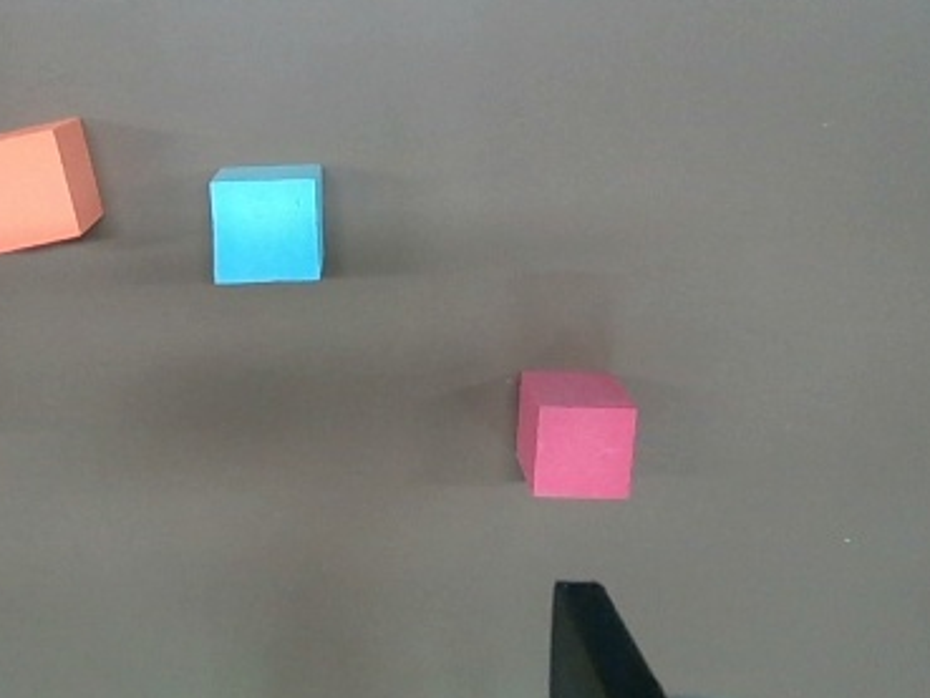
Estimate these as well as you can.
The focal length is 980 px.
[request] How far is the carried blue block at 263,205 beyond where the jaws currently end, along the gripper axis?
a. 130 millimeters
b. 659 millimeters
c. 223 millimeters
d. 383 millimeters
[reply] d
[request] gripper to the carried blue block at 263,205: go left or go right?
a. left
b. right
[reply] a
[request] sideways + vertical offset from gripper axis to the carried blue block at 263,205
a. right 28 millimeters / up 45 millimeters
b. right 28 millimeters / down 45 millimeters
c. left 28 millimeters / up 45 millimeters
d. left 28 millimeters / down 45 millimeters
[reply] c
